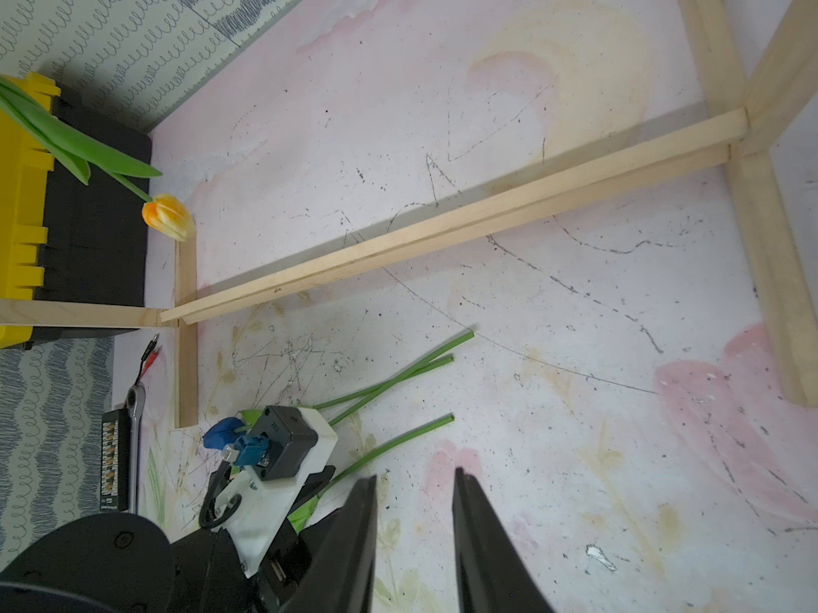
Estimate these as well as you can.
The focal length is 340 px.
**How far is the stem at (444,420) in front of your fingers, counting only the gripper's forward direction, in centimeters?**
15.1 centimeters.

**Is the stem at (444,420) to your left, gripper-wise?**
No.

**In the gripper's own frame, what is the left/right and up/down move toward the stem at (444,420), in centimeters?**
Right 2.6 centimeters and down 12.2 centimeters.

